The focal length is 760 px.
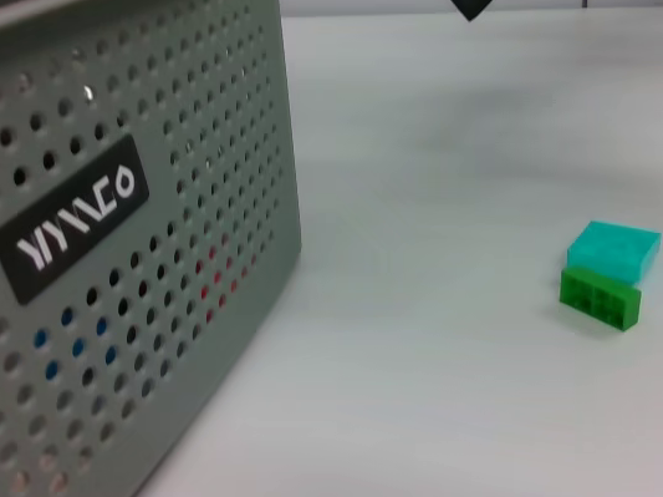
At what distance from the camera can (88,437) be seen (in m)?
0.214

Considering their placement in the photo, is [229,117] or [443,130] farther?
[443,130]

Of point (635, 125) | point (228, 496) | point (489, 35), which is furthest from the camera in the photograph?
point (489, 35)

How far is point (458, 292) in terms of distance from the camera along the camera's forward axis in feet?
1.116

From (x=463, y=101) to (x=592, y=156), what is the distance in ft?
0.450

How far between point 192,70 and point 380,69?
1.420 ft

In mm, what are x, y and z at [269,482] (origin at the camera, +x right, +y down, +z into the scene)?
(-21, 77, 252)

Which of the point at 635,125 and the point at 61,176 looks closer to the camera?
the point at 61,176

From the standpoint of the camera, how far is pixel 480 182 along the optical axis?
0.437 meters

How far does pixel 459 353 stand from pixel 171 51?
0.158 metres

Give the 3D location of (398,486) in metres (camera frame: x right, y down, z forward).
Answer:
(0.021, 0.076, 0.245)

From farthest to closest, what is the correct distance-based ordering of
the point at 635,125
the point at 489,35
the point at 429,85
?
the point at 489,35 > the point at 429,85 > the point at 635,125

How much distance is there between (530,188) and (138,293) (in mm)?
261

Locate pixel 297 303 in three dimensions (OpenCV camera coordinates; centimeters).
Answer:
(-1.5, 2.5, 34.6)

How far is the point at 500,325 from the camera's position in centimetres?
31.4

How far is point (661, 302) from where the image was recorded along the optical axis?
12.49 inches

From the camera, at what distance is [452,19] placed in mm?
788

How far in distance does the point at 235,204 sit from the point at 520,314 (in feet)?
0.422

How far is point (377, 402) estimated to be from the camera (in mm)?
280

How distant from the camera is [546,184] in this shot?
424mm

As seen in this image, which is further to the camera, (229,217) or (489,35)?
(489,35)

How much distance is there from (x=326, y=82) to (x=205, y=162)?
40.1 centimetres

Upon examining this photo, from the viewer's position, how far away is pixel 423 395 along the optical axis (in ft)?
0.925
